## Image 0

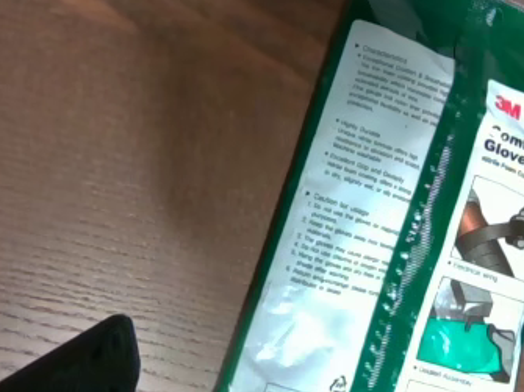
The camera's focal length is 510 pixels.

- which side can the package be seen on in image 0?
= right
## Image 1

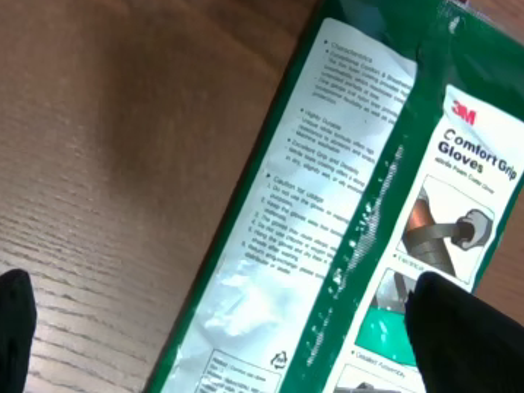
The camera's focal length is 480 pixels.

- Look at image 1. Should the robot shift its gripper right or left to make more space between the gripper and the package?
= left
